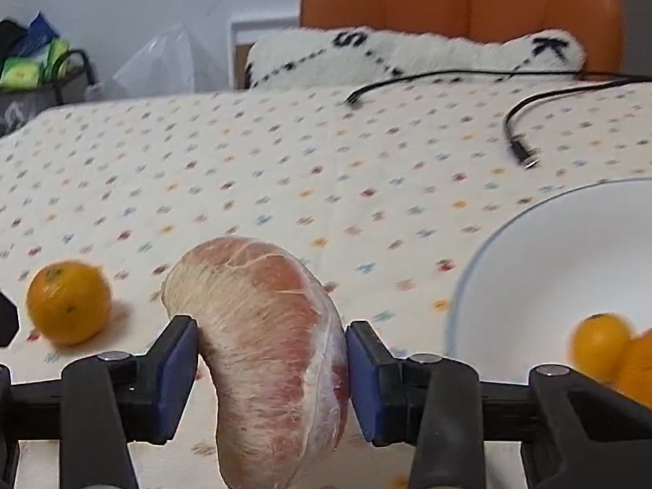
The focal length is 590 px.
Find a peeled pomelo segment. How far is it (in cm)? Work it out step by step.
Position in the image: (267, 362)
Opposite edges: (211, 378), (346, 332)
Span in the image = √((346 − 211)² + (378 − 332)²) = 143 px
Physical span ≈ 3.2 cm
Depth = focal length × physical span / span in the image = 590 × 3.2 / 143 = 13.2 cm
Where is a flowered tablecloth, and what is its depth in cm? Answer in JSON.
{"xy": [178, 175], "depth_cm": 39.0}
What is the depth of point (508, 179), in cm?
32.8
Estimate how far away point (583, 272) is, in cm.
21.9
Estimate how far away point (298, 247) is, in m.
0.300
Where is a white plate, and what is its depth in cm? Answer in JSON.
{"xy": [651, 236], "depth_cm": 22.2}
